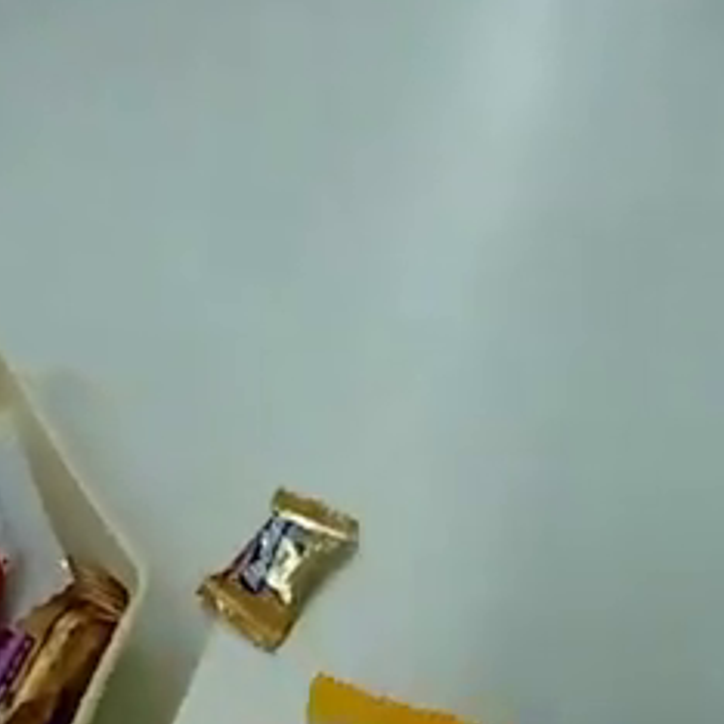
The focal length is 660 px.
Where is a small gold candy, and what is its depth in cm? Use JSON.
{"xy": [280, 564], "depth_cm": 17.9}
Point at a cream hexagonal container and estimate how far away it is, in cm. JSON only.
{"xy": [4, 431], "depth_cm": 18.9}
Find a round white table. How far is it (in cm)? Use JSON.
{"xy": [546, 332], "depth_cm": 24.0}
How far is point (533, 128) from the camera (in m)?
0.339
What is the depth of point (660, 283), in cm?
26.2
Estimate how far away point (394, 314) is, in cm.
24.4
